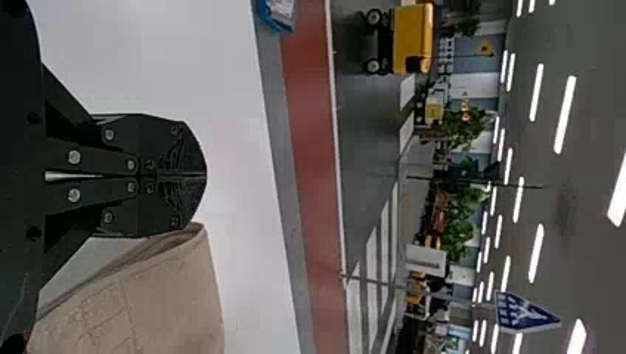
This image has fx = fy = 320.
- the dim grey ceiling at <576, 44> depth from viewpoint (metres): 5.0
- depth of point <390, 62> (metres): 3.9
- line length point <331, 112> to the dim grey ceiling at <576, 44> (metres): 4.7
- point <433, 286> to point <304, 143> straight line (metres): 7.5
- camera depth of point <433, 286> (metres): 8.6
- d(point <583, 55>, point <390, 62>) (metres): 3.2
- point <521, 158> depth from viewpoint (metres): 8.3
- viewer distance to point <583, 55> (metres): 4.7
